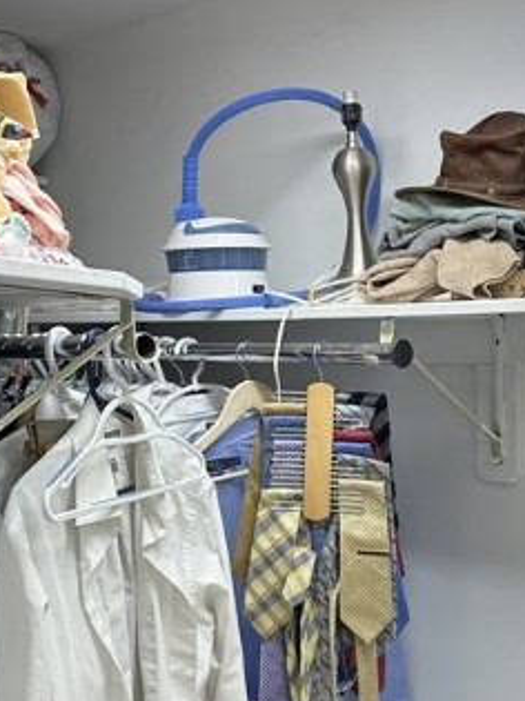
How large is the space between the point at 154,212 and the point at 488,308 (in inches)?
49.4

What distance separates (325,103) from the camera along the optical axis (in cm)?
208

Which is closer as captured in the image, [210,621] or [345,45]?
[210,621]

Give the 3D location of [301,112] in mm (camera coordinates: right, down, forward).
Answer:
(82, -464, 2261)

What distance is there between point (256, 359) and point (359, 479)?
1.01 feet

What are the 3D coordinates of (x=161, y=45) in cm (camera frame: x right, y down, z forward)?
(-22, -67, 260)

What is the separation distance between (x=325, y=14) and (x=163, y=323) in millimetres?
695

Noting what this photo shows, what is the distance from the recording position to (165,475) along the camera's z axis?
1577 millimetres

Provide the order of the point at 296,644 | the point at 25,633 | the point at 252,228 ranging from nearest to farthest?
the point at 25,633 → the point at 296,644 → the point at 252,228

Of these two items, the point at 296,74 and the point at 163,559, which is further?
the point at 296,74

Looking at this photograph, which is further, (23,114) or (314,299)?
(314,299)

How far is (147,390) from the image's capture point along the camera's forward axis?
1.78 m

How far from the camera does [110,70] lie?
8.98 ft

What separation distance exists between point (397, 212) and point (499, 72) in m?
0.33

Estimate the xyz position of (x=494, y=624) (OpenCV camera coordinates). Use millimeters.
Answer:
(415, 488, 1880)

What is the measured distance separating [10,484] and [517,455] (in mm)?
853

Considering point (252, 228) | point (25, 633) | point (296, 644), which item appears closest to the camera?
point (25, 633)

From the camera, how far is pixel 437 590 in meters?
1.98

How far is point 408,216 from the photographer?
5.89 feet

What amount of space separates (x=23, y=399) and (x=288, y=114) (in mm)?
969

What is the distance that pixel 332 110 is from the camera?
2.19m

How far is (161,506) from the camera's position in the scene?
1549 mm

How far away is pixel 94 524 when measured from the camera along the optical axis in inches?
58.1
